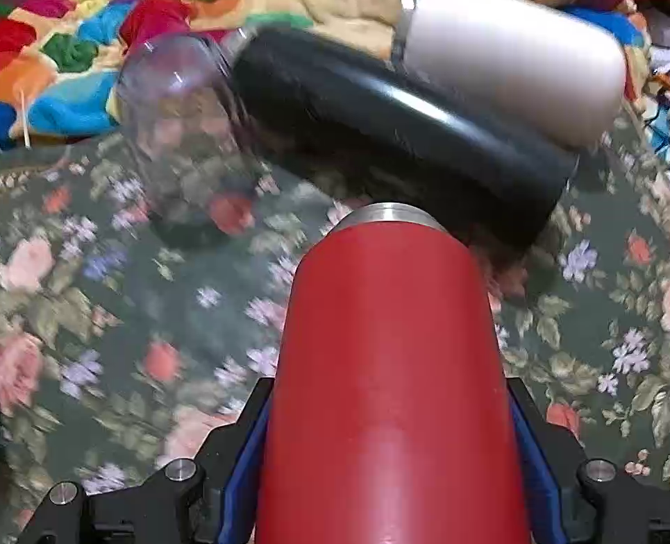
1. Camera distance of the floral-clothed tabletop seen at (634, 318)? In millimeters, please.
193 millimeters.
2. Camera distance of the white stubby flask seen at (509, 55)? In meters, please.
0.198 meters.
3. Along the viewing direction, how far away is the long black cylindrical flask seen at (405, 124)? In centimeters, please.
18.6 centimeters.
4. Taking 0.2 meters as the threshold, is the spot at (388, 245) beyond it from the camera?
No.
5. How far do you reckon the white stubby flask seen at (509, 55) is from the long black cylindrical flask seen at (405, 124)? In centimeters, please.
8.2 centimeters.
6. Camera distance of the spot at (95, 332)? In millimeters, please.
199 millimeters.
